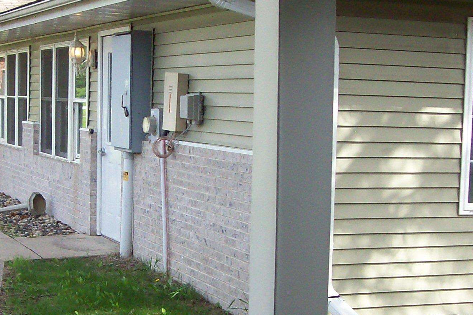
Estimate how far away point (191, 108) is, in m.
8.27
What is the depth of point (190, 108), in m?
8.27
